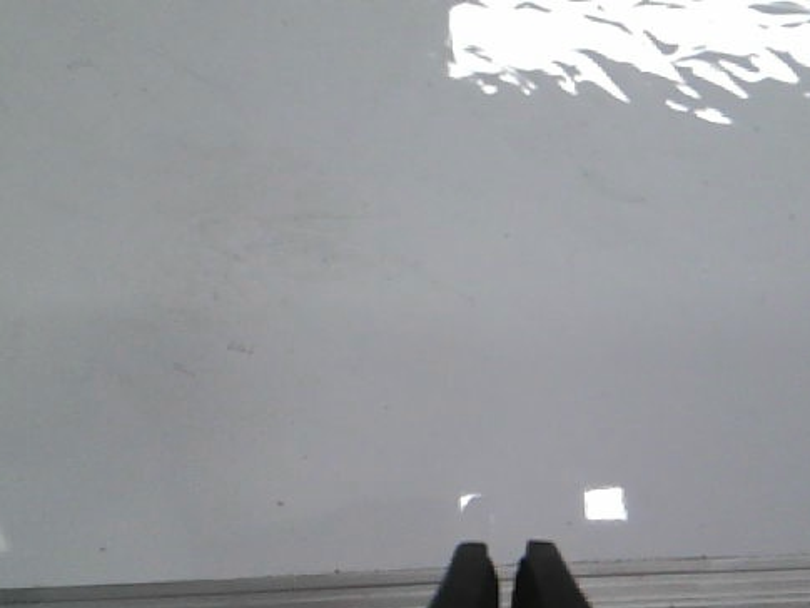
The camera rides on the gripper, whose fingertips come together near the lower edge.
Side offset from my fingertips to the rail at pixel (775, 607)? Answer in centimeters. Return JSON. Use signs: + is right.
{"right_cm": 5.9}
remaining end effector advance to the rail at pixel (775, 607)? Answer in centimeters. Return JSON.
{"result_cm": 5.2}
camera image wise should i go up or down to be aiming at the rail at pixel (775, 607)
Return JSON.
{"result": "down"}
